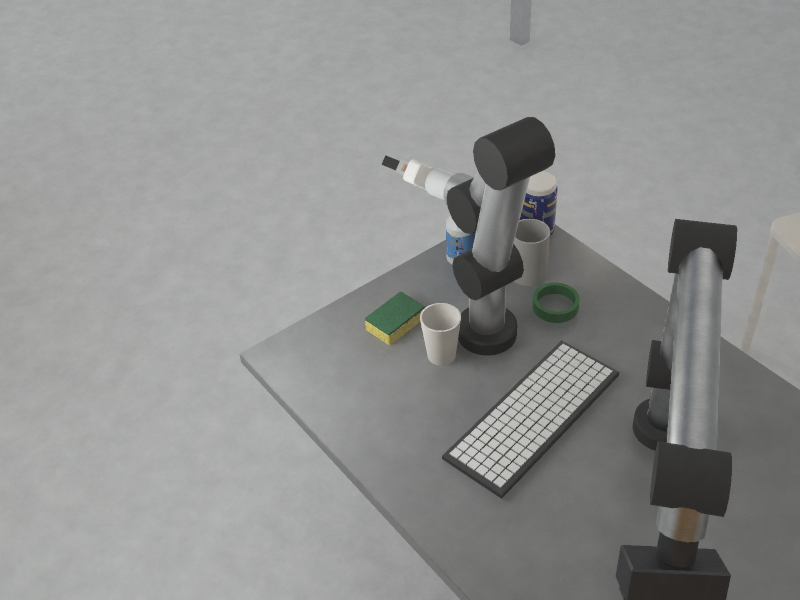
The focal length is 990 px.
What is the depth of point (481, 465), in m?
1.698
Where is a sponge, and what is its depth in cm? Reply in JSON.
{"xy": [394, 318], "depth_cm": 194.3}
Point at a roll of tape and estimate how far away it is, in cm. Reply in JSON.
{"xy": [555, 314], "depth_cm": 194.5}
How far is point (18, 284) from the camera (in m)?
3.230
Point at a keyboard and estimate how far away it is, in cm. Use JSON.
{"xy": [530, 418], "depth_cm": 176.9}
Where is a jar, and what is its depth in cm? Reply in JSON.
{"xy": [541, 199], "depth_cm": 206.4}
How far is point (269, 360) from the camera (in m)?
1.925
